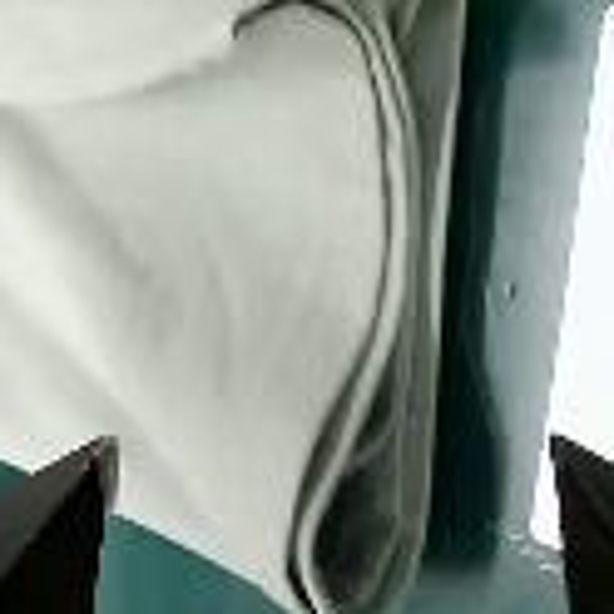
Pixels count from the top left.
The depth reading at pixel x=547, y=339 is 24.3 cm.
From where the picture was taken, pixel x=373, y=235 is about 23.1 cm away.
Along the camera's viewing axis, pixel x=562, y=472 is 15.9 cm out.
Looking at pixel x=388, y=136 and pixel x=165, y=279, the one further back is pixel x=165, y=279.
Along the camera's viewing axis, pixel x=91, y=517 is 15.6 cm out.
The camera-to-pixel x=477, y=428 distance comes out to 25.7 cm.
